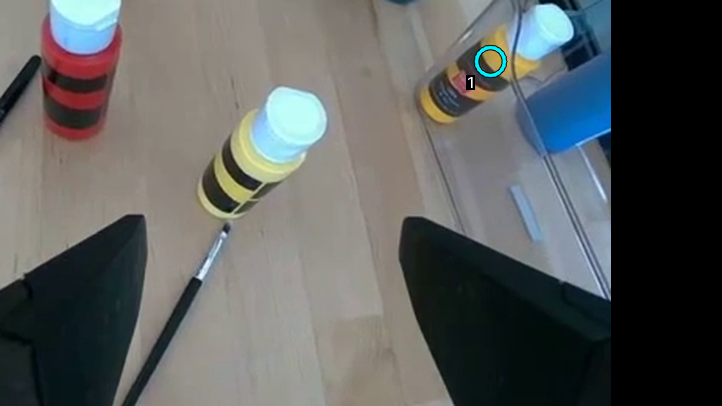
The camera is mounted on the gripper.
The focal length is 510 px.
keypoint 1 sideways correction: Right by 0.15 m.
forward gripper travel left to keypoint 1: 0.21 m.
